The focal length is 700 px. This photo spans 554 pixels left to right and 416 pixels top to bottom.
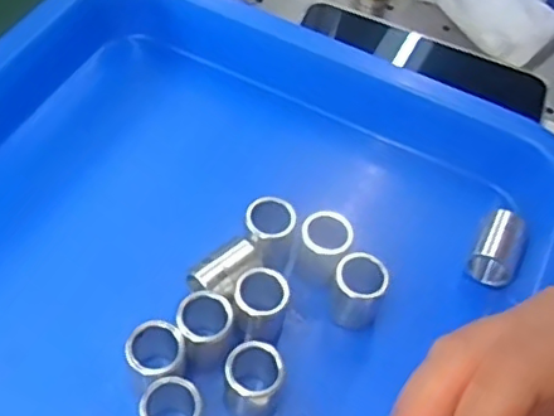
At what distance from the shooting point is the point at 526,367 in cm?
19.3

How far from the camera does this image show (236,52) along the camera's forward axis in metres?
0.41

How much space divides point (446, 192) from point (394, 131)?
43 mm

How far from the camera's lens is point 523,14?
1.564 ft

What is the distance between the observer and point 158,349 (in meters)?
0.30

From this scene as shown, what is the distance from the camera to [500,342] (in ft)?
0.66

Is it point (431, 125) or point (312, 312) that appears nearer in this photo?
point (312, 312)

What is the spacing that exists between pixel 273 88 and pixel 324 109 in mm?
32

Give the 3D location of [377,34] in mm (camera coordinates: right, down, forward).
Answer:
(65, -113, 460)

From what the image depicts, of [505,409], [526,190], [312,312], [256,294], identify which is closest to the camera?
[505,409]

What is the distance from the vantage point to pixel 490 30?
467 mm

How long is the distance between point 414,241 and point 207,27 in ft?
0.56

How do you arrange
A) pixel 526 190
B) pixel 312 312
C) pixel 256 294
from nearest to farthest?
pixel 256 294, pixel 312 312, pixel 526 190

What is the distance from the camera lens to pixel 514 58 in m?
0.45

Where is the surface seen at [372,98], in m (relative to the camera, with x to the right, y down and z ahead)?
(0.052, -0.059, 0.386)

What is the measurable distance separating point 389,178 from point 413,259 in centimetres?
4.9

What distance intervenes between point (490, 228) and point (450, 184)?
45mm

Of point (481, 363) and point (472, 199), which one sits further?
point (472, 199)

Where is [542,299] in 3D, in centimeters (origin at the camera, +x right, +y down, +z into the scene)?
(8.3, 2.9, 22.4)

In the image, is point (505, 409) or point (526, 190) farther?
point (526, 190)

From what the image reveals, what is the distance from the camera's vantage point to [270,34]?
39.1 cm

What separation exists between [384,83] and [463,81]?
0.10m

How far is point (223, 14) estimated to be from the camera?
0.40 m
